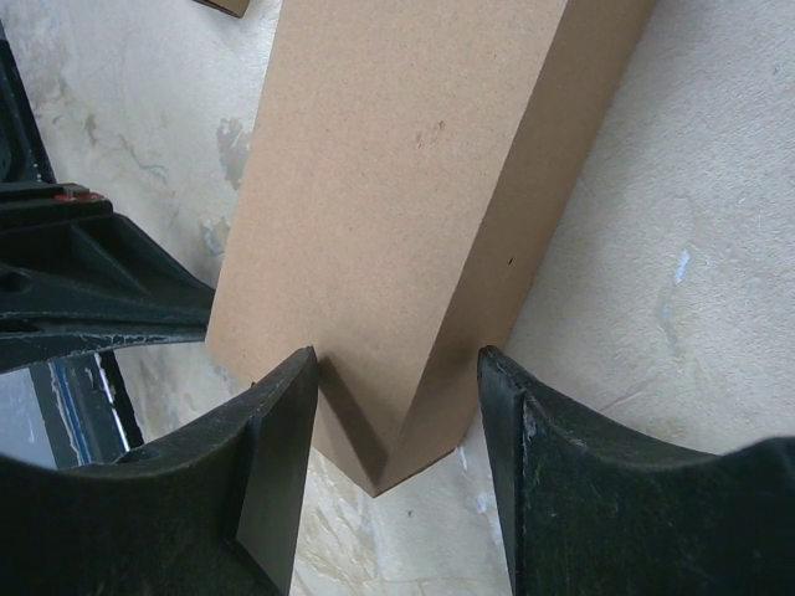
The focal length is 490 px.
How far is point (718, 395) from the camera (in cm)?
13.5
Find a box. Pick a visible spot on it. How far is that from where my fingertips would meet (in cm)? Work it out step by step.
Where the fingertips would meet: pixel (402, 356), depth ≈ 15.0 cm
Box: pixel (426, 129), depth ≈ 12.3 cm
Ahead = object depth - fingertip depth = 12.3 - 15.0 = -2.7 cm
Right of the fingertips ≈ 0.6 cm
Down from the fingertips ≈ -6.0 cm
Straight-line distance = sqrt(ahead^2 + right^2 + down^2) = sqrt((-2.7)^2 + 0.6^2 + (-6.0)^2) = 6.6 cm
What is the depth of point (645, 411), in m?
0.146
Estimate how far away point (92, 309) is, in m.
0.190
